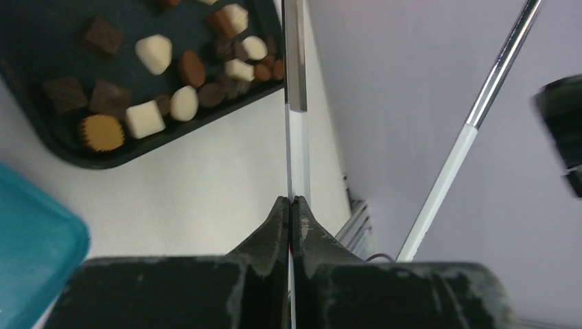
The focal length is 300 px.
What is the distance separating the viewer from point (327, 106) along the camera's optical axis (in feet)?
1.965

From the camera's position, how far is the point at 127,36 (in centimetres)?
26.7

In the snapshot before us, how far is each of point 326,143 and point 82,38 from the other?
42.3 centimetres

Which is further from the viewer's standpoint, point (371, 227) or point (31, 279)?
point (371, 227)

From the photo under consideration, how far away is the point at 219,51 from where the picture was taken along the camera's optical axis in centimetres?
33.7

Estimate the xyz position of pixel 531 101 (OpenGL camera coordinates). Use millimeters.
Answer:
(413, 112, -514)

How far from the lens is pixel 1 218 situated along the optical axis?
187 mm

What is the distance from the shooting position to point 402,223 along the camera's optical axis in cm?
70.3

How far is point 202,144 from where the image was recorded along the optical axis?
0.330 metres

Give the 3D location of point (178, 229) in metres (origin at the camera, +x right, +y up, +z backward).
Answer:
(-0.117, -0.064, -0.297)

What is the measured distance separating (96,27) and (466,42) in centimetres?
56.5

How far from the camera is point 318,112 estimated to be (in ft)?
1.846

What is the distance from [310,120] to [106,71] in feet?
1.122

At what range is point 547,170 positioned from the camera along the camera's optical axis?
1.746 ft

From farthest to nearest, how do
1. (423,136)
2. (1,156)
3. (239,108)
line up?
(423,136), (239,108), (1,156)

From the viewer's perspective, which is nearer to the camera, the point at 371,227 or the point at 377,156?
the point at 377,156

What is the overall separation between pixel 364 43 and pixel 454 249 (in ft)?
1.620

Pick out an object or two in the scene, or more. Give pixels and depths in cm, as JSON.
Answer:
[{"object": "tray", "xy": [68, 154], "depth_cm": 20.4}, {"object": "chocolate", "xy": [152, 53], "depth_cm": 27.2}]
